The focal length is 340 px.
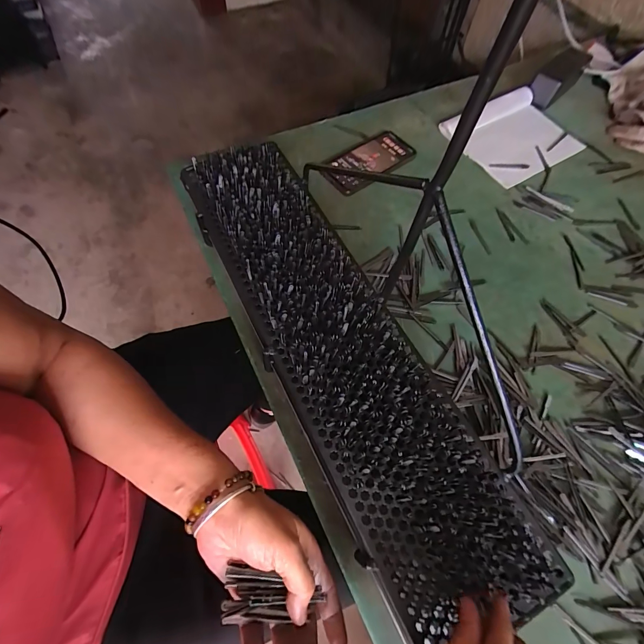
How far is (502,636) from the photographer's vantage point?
0.21 m

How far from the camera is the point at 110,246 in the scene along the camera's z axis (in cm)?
127.6

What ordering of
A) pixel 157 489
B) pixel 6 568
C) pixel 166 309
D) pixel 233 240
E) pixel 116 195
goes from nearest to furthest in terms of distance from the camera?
pixel 6 568 → pixel 157 489 → pixel 233 240 → pixel 166 309 → pixel 116 195

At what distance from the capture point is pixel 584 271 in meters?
0.52

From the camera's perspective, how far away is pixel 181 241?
1301mm

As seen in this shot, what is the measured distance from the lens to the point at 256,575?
0.780ft

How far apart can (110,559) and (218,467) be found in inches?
5.82

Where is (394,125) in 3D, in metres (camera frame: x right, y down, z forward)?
(0.129, -0.357, 0.646)

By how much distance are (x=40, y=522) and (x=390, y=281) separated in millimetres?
345

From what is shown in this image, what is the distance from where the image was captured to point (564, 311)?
484 mm

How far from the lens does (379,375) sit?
0.34 metres

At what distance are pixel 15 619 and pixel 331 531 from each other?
0.25m

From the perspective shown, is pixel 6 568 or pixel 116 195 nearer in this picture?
pixel 6 568

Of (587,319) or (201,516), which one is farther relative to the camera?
(587,319)

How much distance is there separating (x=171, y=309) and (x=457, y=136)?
1.16 meters

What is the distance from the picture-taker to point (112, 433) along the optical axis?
26.6 cm

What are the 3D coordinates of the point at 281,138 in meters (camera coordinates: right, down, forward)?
(-0.072, -0.317, 0.602)

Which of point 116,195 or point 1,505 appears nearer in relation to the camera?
point 1,505

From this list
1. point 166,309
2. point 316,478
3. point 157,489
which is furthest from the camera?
point 166,309

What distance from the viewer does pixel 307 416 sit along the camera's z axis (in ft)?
1.06

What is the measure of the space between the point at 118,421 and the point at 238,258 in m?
0.22

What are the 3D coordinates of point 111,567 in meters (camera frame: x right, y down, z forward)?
(-0.189, 0.220, 0.278)

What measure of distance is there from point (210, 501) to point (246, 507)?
0.03 metres
